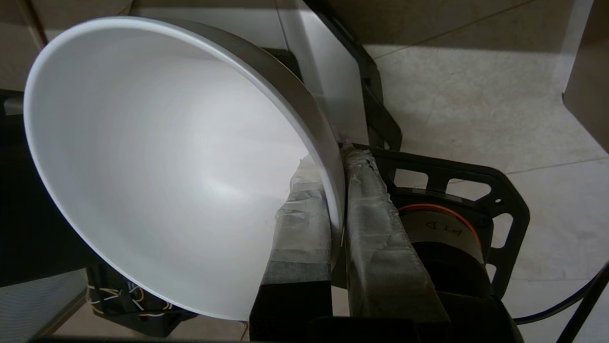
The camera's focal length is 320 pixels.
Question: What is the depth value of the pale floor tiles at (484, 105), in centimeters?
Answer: Around 64.1 cm.

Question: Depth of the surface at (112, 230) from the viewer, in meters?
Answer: Close to 0.140 m.

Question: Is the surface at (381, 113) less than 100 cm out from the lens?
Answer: Yes

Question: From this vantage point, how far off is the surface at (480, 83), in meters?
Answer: Roughly 0.622 m from the viewpoint.

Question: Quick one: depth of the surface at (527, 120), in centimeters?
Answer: It's about 63.1 cm away.

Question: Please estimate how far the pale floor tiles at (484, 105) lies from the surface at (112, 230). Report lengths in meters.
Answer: My estimate is 0.696 m.

